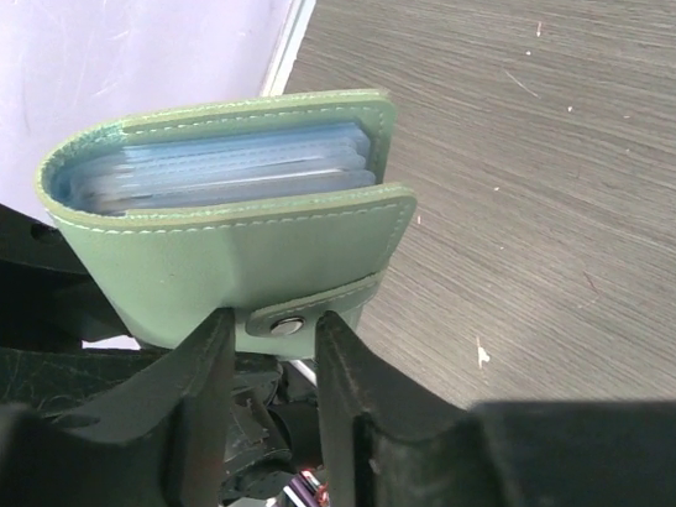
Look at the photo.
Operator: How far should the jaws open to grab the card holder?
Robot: 74mm
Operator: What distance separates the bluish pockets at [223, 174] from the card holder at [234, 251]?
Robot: 17mm
